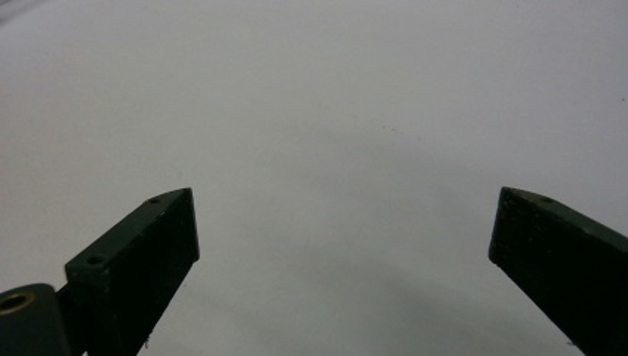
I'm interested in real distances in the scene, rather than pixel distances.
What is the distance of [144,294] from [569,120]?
21.2cm

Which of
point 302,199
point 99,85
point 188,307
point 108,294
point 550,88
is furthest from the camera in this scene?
point 99,85

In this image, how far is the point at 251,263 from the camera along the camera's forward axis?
136 mm

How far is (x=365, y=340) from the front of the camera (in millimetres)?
116

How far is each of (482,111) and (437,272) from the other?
102 millimetres

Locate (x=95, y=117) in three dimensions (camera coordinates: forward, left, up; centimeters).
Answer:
(19.6, 13.3, 3.7)

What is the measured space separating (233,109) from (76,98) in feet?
0.353

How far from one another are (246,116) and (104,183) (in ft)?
0.271

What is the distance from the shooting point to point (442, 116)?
18.1cm

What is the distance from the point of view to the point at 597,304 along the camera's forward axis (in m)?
0.065

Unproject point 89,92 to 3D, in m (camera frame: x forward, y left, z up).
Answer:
(0.210, 0.147, 0.056)

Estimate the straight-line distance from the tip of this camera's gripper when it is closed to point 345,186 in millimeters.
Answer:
45

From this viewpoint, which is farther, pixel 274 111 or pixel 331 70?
pixel 331 70

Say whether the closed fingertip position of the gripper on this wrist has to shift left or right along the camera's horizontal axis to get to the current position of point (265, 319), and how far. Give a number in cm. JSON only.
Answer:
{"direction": "left", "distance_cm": 2.7}

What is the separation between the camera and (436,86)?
0.643ft

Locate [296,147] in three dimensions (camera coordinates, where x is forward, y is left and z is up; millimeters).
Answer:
(173, 9, 16)

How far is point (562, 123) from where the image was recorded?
0.173 meters

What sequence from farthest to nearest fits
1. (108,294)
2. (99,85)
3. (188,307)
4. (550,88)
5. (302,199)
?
(99,85) → (550,88) → (302,199) → (188,307) → (108,294)

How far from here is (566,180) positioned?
0.497 feet

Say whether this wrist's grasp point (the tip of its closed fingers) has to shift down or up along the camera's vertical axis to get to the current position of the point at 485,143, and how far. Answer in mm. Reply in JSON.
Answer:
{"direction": "up", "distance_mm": 25}

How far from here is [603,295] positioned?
6.4 cm

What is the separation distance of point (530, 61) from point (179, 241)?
0.233m

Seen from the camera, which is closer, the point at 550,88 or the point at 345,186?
the point at 345,186

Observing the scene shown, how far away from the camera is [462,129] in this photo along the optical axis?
0.174m

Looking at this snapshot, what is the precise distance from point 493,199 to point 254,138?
12.4cm

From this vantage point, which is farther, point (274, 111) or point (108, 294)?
point (274, 111)

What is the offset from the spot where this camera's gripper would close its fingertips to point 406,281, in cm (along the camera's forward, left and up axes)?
(1.6, -2.8, -3.5)
